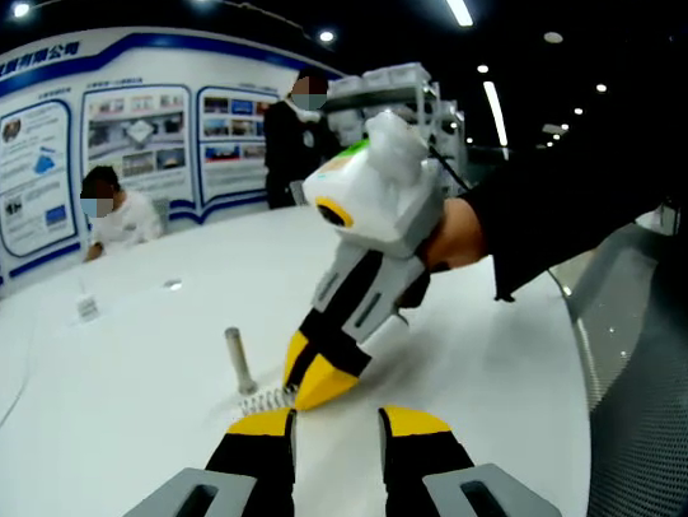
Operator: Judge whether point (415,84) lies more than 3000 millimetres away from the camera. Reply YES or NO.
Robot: NO
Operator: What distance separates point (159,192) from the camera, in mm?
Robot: ~1732 millimetres
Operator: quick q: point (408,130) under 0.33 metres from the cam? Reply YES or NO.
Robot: YES
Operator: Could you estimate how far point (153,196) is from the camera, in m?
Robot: ~1.690 metres
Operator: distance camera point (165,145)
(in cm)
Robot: ~167.5 centimetres
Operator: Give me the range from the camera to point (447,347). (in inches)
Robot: ~9.7 inches
